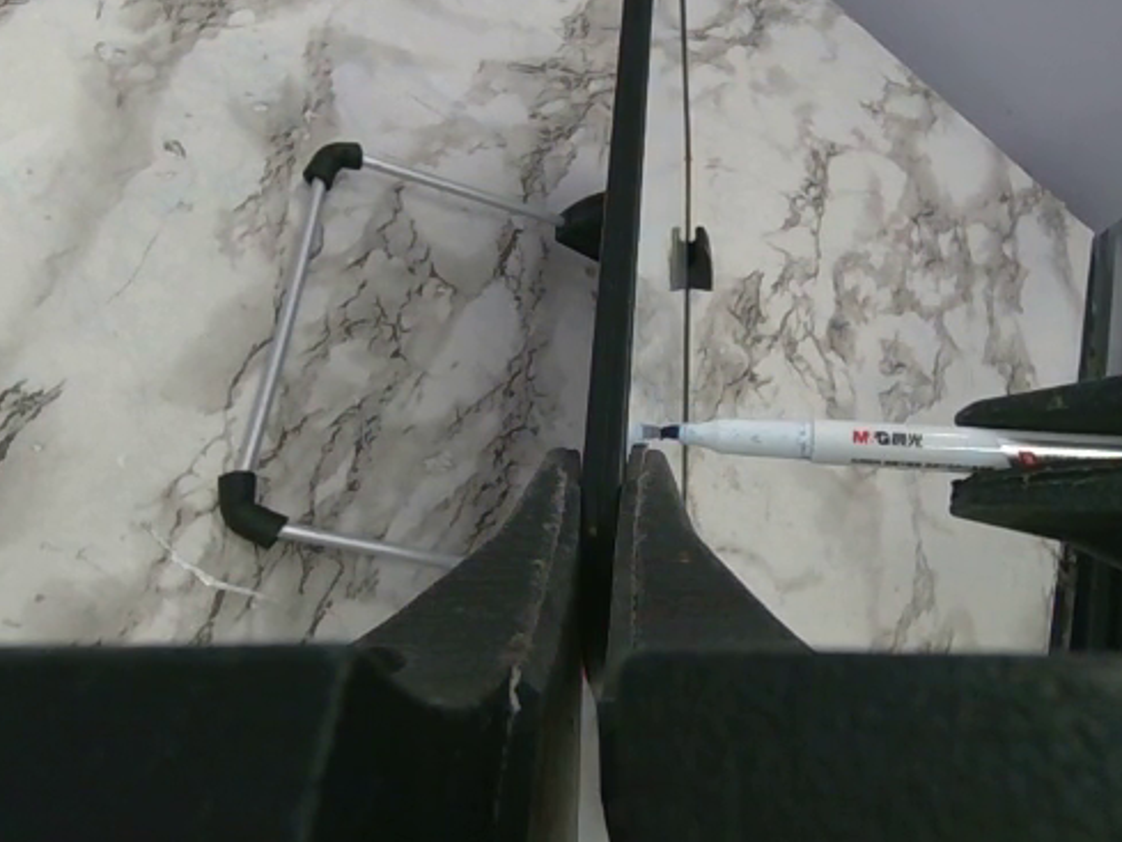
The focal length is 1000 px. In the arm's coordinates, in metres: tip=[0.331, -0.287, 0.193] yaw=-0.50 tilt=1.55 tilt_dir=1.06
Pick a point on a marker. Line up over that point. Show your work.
Marker: at (813, 439)
Where the gripper would land: (310, 770)
Offset right in the picture ≈ 0.062 m
Offset up in the picture ≈ 0.041 m
Picture right, in the arm's axes = (cos(yaw), sin(yaw)) = (cos(-0.50), sin(-0.50)) = (0.878, -0.479)
Picture up, in the arm's axes = (-sin(yaw), cos(yaw)) = (0.479, 0.878)
Move = offset right × picture right + offset up × picture up = 0.062 × (0.878, -0.479) + 0.041 × (0.479, 0.878) = (0.074, 0.006) m
Target = tip + move = (0.331, -0.287) + (0.074, 0.006) = (0.405, -0.281) m
Distance to move = √(0.074² + 0.006²) = 0.074 m
Already lined up (within 0.02 m)? 0.074 ≥ 0.02, so no
